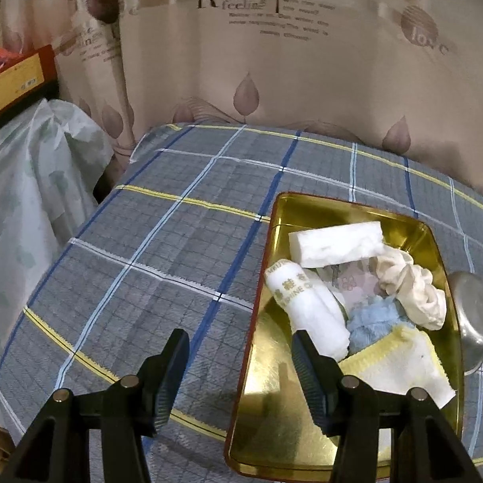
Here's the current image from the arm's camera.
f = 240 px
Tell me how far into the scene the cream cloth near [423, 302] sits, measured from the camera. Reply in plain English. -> The distance between the camera and the cream cloth near [423, 302] comes out to 14.5 centimeters.
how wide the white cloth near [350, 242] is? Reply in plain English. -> Side to side, the width of the white cloth near [350, 242] is about 2.8 centimeters.
